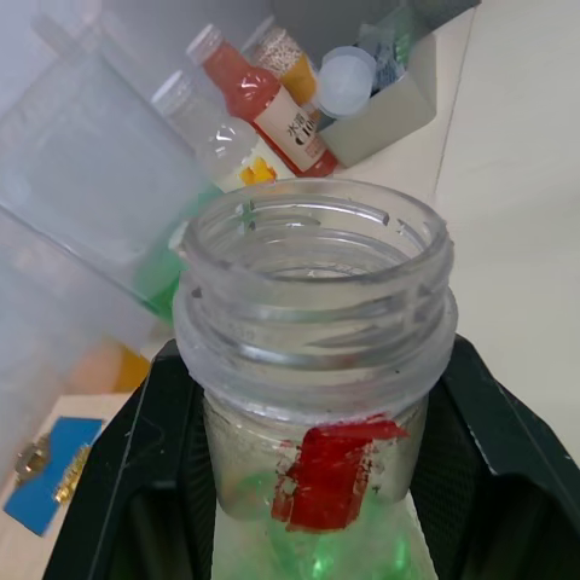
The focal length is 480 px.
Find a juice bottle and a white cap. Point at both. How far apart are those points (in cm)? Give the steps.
Juice bottle: pixel (257, 97), depth ≈ 49.6 cm
White cap: pixel (346, 77), depth ≈ 43.4 cm
Offset in the image plane ≈ 8.1 cm
Depth offset = 49.6 - 43.4 = 6.2 cm
Straight-line distance = sqrt(offset in the image plane^2 + depth offset^2) = sqrt(8.1^2 + 6.2^2) = 10.2 cm
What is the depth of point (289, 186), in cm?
7.6
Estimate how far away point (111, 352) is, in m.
0.405
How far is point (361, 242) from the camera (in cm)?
7.5
